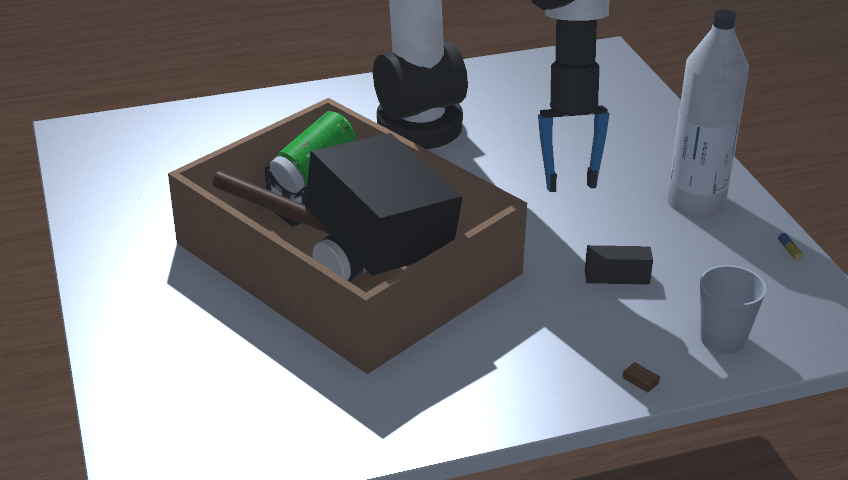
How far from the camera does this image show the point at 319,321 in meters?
1.705

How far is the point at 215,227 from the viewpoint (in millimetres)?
1798

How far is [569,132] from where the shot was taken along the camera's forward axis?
7.083 feet

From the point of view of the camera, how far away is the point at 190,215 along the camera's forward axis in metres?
1.835

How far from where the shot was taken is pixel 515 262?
1.823 m

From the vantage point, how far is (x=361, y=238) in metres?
1.691

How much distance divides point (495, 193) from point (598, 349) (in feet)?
0.845

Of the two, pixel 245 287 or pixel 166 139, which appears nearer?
pixel 245 287

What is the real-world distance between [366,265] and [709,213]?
57.0cm

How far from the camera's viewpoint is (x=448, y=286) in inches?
67.92

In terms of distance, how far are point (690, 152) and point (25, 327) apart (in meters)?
1.691

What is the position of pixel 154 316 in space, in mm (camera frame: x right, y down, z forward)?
(-361, 103, 1766)

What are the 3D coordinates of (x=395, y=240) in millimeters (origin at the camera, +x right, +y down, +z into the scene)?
(-36, 1, 1680)

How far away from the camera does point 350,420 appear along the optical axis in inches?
63.26

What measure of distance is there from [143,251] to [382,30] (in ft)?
7.837

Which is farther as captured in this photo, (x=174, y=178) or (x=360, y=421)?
(x=174, y=178)

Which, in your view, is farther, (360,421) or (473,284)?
(473,284)
